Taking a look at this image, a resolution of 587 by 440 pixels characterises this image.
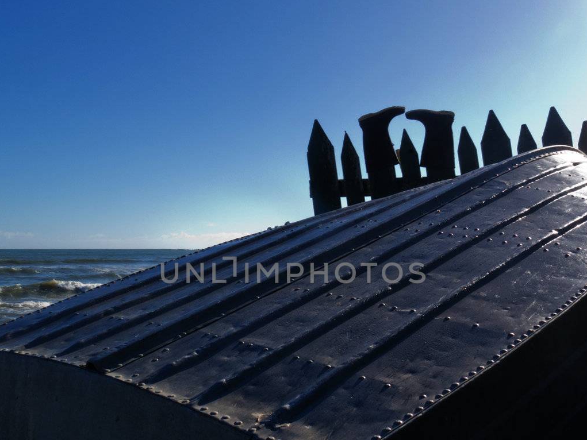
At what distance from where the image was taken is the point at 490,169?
4348mm

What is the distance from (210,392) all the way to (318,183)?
554cm

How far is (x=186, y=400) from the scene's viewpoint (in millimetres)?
2038

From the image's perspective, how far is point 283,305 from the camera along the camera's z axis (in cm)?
275

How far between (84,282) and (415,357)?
76.5ft

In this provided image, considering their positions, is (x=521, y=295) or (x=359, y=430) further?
(x=521, y=295)

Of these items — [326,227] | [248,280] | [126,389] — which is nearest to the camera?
[126,389]

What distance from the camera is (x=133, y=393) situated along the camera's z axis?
218 cm

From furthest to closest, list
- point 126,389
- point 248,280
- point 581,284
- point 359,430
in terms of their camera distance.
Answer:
1. point 248,280
2. point 581,284
3. point 126,389
4. point 359,430

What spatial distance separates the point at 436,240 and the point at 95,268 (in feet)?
107

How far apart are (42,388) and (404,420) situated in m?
1.65

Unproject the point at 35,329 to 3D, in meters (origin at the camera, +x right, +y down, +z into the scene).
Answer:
(-1.43, 0.61, 3.30)

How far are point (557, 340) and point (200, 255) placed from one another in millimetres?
2777

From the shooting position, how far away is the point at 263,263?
354 centimetres

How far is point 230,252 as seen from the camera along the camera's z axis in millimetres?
4275

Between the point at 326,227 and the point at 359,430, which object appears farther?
the point at 326,227

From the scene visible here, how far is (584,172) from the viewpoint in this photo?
14.5ft

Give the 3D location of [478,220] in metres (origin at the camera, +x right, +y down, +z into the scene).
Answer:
(1.05, 0.00, 3.47)

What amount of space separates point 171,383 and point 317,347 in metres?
0.57

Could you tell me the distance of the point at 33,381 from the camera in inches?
104

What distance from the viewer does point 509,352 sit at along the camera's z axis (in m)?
2.13

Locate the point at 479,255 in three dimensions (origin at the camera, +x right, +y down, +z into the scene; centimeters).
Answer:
(92, 18, 299)

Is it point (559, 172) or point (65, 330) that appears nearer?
point (65, 330)
